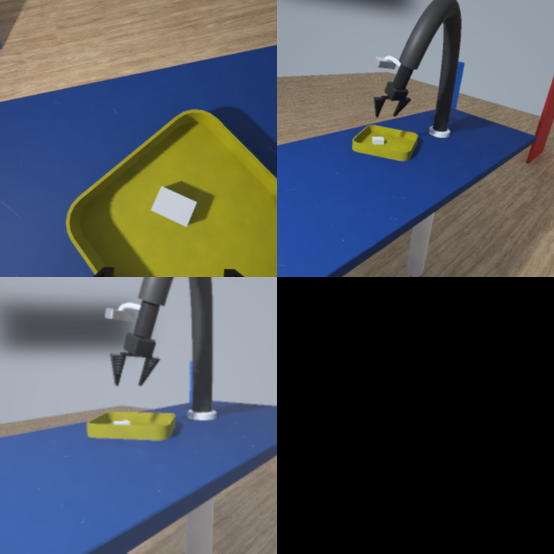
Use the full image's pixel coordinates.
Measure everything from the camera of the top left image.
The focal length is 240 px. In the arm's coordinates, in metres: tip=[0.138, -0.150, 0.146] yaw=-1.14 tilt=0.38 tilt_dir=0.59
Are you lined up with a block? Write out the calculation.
Block: at (173, 206)
Going straight down, the gripper lands at: (168, 246)
Offset right in the image ≈ 0.005 m
Offset up in the image ≈ 0.040 m
Image right, in the arm's axes = (cos(yaw), sin(yaw)) = (cos(-1.14), sin(-1.14)) = (0.418, -0.909)
Image up, in the arm's axes = (-sin(yaw), cos(yaw)) = (0.909, 0.418)
Move = offset right × image right + offset up × image up = 0.005 × (0.418, -0.909) + 0.040 × (0.909, 0.418) = (0.038, 0.012) m
Goal = tip + move = (0.138, -0.150) + (0.038, 0.012) = (0.176, -0.138) m
Distance to move = √(0.038² + 0.012²) = 0.040 m
Lined up (within 0.02 m)? 0.040 ≥ 0.02, so no
